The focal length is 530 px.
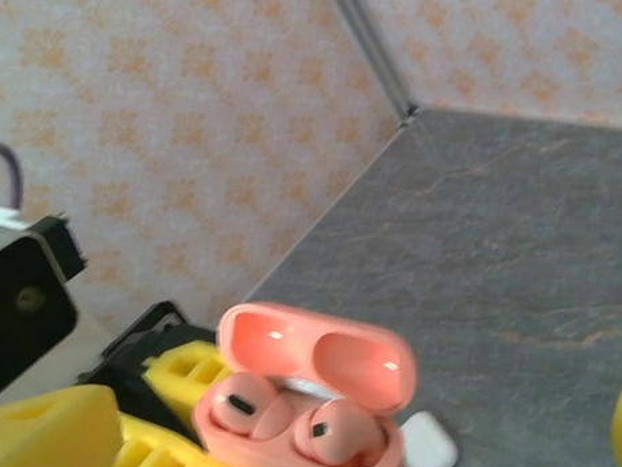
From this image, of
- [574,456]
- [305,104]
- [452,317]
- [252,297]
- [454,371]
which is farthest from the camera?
[305,104]

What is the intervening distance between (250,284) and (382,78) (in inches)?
16.58

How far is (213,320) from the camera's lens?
2.850 ft

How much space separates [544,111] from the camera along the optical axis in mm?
715

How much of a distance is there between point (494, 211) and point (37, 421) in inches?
24.37

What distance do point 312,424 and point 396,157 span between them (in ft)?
2.407

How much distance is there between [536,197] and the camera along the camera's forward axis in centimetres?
61.2

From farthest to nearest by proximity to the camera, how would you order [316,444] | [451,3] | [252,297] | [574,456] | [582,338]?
[252,297], [451,3], [582,338], [574,456], [316,444]

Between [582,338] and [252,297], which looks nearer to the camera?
[582,338]

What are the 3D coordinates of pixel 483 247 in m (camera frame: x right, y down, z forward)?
(0.204, 0.017, 0.608)

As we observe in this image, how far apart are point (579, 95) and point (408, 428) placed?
475 millimetres

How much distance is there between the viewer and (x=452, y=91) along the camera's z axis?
840mm

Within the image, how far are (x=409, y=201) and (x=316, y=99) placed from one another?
0.253 m

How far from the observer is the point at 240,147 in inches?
32.14

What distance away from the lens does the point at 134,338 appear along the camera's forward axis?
0.695ft

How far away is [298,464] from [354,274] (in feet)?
1.876

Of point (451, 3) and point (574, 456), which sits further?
point (451, 3)

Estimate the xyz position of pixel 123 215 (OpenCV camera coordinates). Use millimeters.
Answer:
(-255, -26, 749)

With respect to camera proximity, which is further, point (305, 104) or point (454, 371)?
point (305, 104)

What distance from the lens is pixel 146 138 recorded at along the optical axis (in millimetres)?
738

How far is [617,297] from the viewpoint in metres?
0.474

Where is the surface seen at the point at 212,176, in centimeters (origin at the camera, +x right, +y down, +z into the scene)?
(-14.5, -8.6, 80.4)

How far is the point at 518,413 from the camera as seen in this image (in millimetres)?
457
